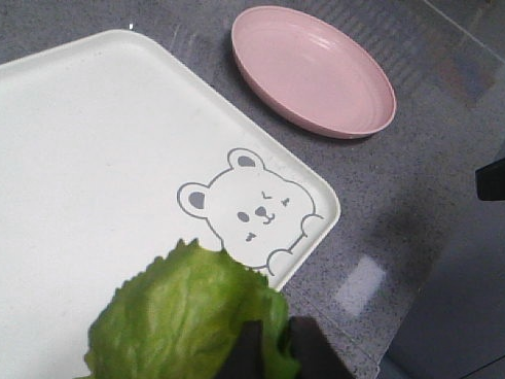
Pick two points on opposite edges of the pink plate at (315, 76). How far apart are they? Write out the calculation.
True size ~ 19.2 cm
Edges: (234, 22), (387, 124)
Apparent size = sqrt((387 - 234)**2 + (124 - 22)**2) = 184 px
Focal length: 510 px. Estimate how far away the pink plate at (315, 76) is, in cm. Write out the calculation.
Depth = focal length * true size / apparent size = 510 * 19.2 / 184 = 53.2 cm
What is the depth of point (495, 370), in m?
1.229
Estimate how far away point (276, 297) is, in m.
0.122
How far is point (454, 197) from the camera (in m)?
0.557
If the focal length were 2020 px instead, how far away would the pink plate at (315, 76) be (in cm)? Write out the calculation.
Depth = focal length * true size / apparent size = 2020 * 19.2 / 184 = 210.8 cm
